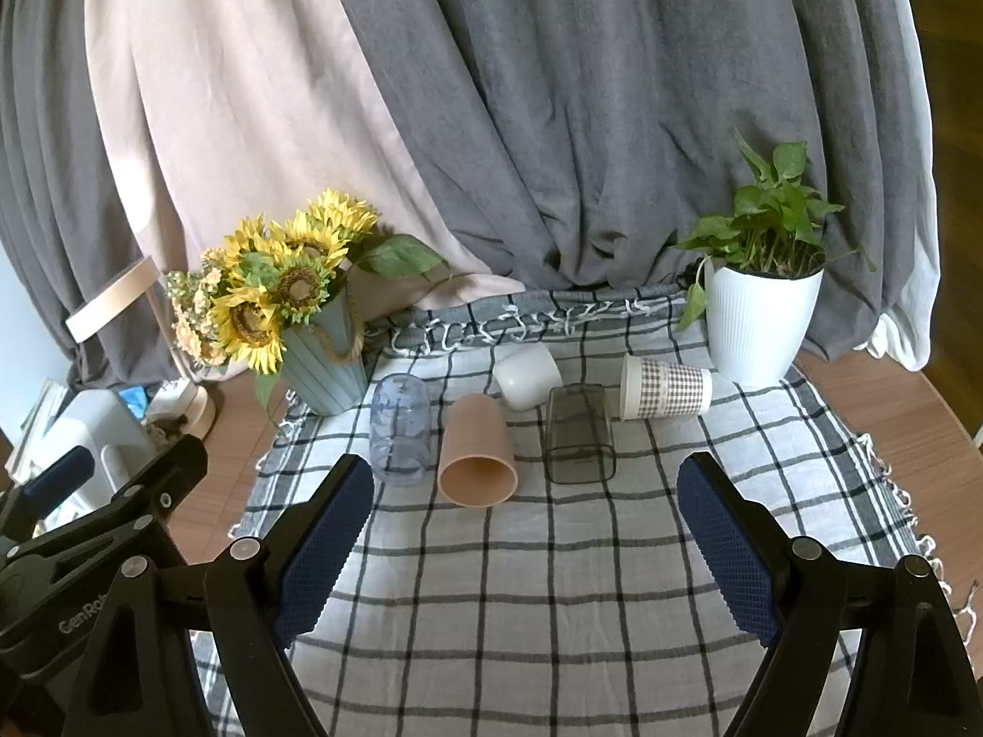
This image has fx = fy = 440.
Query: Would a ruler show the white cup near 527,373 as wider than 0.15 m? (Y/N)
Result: N
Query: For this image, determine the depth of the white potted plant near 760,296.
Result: 0.385 m
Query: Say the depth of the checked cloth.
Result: 0.289 m
